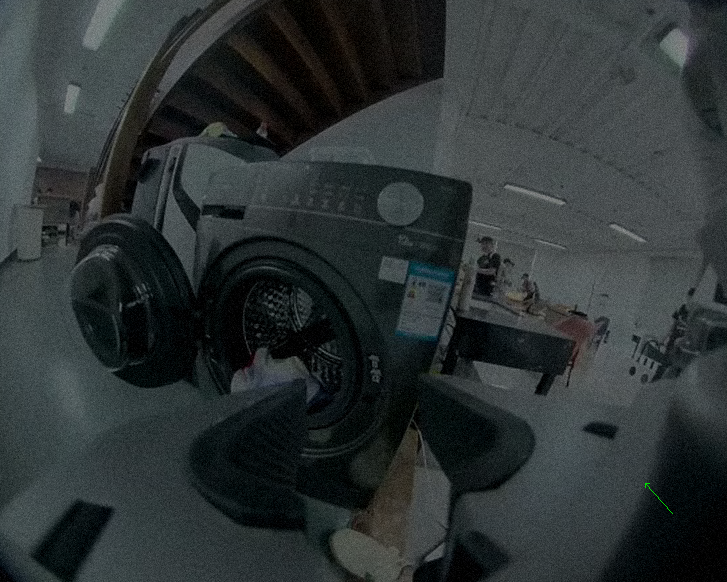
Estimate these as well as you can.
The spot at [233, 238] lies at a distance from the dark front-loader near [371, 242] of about 28.8 centimetres.
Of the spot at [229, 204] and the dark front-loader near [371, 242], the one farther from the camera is the spot at [229, 204].
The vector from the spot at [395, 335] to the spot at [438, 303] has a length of 8.0 centimetres.
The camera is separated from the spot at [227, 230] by 36.4 centimetres.
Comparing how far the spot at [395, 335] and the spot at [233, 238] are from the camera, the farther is the spot at [233, 238].
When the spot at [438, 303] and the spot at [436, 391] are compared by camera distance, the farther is the spot at [438, 303].
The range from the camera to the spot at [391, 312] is 30.0 centimetres.
